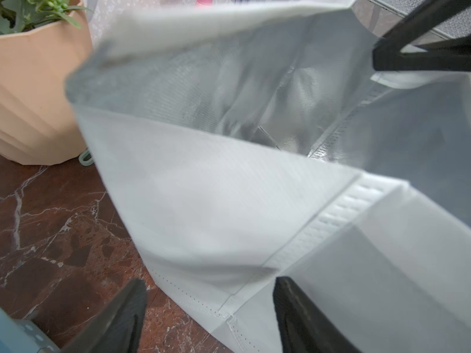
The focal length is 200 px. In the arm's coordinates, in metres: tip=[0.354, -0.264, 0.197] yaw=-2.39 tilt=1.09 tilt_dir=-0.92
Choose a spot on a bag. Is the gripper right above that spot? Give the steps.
Bag: at (258, 147)
Spot straight below the gripper: (182, 309)
Gap right in the picture ≈ 0.001 m
Gap up in the picture ≈ 0.023 m
Picture right, in the arm's axes = (cos(yaw), sin(yaw)) = (cos(-2.39), sin(-2.39)) = (-0.731, -0.683)
Picture up, in the arm's axes = (-sin(yaw), cos(yaw)) = (0.683, -0.731)
Move = gap right · picture right + gap up · picture up = 0.001 · (-0.731, -0.683) + 0.023 · (0.683, -0.731) = (0.015, -0.017) m
New position = tip + move = (0.354, -0.264) + (0.015, -0.017) = (0.369, -0.281) m
Length of the move = √(0.015² + (-0.017)²) = 0.023 m
Lined up (within 0.02 m)? 0.023 ≥ 0.02, so no
